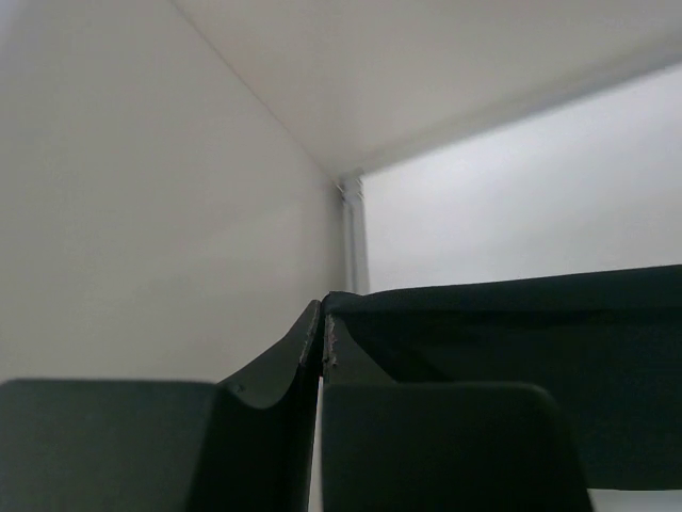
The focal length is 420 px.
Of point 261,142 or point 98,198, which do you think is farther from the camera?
point 261,142

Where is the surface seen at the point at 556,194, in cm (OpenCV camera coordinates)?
(32.0, -9.7, 61.8)

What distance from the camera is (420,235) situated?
2.299 ft

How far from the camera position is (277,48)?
0.579 m

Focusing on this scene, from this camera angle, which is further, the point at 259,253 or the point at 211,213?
the point at 259,253

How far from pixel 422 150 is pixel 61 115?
0.574 m

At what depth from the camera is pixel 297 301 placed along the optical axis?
61.2 centimetres

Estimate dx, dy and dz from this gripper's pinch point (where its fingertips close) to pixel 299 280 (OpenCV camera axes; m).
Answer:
(-0.056, 0.013, 0.484)

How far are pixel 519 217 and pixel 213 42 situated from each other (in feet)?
1.657

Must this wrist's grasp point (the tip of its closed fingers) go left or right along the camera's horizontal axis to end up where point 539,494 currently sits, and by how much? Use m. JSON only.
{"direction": "right", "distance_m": 0.020}

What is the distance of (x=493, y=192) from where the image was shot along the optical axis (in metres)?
0.667

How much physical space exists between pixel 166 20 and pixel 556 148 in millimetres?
578

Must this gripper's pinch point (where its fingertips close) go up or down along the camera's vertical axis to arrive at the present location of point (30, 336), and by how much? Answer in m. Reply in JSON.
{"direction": "down", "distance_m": 0.036}

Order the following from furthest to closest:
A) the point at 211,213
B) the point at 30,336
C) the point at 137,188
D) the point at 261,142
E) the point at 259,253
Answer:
the point at 261,142 → the point at 259,253 → the point at 211,213 → the point at 137,188 → the point at 30,336

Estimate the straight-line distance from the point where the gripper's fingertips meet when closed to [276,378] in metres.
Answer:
0.070

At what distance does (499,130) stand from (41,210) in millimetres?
661

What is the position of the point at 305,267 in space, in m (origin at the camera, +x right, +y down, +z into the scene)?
(-0.056, 0.011, 0.660)

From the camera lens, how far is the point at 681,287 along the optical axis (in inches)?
5.92

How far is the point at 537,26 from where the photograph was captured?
559 millimetres

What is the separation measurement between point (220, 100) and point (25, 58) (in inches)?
10.03

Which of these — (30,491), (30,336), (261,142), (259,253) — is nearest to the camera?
(30,491)

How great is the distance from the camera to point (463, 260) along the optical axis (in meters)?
0.646

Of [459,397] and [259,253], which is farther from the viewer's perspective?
[259,253]

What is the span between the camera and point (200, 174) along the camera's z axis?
48.9 centimetres

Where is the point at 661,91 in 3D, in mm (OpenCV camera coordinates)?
(469, -247, 606)

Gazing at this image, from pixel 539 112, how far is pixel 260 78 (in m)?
0.454

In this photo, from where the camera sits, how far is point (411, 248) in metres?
0.698
